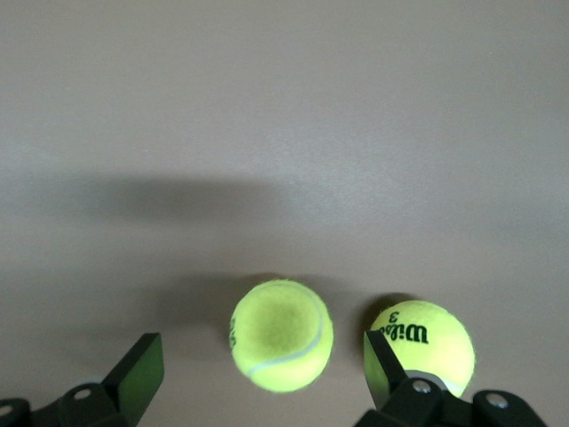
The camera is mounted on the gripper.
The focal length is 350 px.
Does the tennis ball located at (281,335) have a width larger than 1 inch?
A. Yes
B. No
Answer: A
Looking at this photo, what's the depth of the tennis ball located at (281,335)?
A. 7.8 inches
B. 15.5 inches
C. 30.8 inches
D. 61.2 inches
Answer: A
